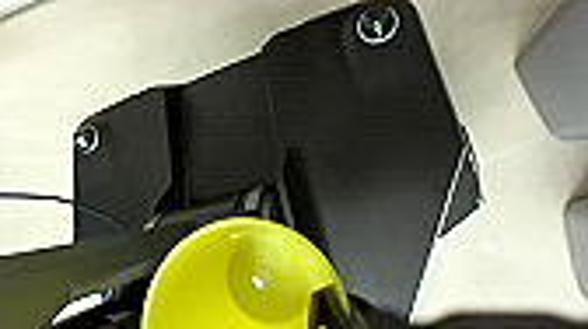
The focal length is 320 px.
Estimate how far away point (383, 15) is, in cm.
43.1
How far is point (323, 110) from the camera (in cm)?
44.9
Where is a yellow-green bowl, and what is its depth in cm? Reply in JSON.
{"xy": [232, 285], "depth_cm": 16.9}
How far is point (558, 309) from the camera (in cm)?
60.0
